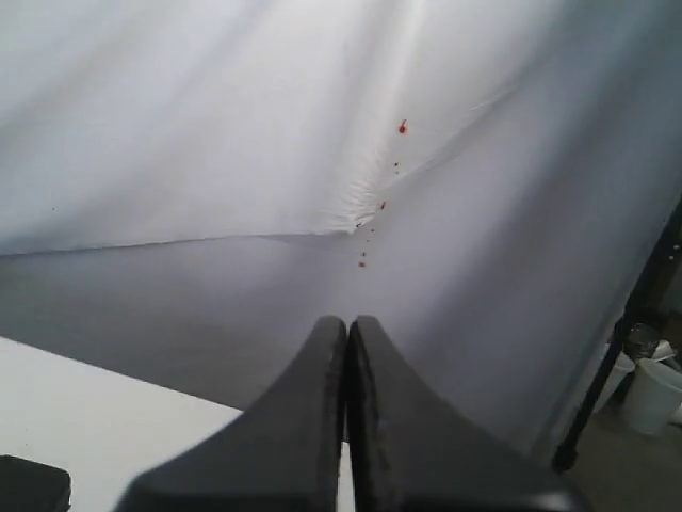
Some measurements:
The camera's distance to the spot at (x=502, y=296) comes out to 952 millimetres.
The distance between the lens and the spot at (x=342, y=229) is 904 millimetres.
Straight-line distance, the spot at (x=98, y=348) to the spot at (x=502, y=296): 752 millimetres.
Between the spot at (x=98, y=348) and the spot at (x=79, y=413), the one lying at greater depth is the spot at (x=98, y=348).
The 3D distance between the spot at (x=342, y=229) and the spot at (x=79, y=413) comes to 475 millimetres.
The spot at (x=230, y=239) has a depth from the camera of 925 millimetres.
